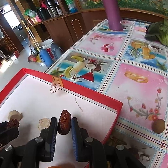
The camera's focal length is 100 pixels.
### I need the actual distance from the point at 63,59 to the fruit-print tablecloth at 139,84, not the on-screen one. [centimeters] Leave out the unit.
19.8

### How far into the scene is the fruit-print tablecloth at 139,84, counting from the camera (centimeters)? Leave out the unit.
17.9

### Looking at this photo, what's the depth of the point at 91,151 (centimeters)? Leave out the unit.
6.3

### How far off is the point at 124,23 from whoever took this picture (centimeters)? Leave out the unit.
41.3

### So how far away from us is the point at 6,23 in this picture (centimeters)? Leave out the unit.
214.5

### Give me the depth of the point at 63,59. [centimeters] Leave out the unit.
26.9

